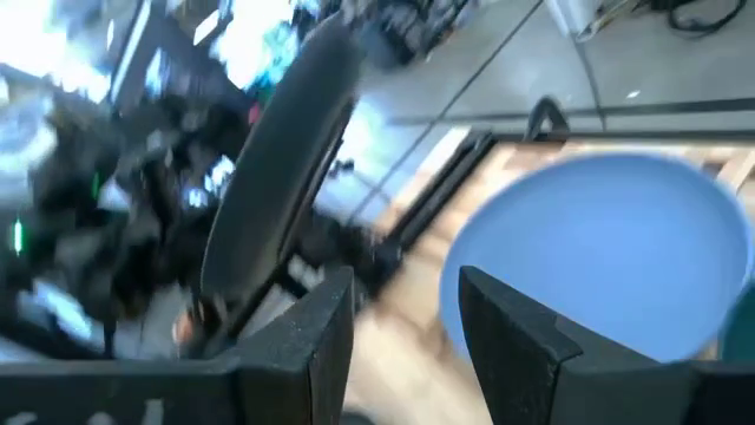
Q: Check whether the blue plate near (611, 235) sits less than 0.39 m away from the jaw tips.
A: yes
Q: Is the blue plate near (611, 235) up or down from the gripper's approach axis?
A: down
